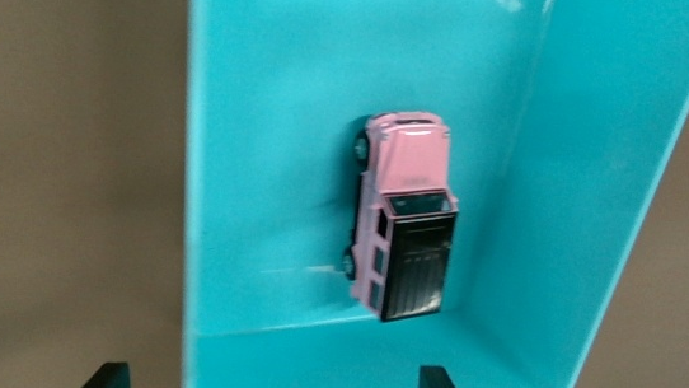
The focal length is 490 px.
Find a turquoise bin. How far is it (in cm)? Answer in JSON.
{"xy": [544, 18], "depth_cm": 30.2}
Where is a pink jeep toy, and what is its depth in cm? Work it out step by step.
Position in the image: (394, 262)
Opposite edges: (391, 319), (412, 113)
Apparent size = sqrt((412 - 391)^2 + (319 - 113)^2) = 207 px
Physical size ≈ 12.3 cm
Distance = focal length * physical size / apparent size = 490 * 12.3 / 207 = 29.1 cm
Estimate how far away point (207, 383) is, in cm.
29.5
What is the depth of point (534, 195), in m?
0.315
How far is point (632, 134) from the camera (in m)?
0.252
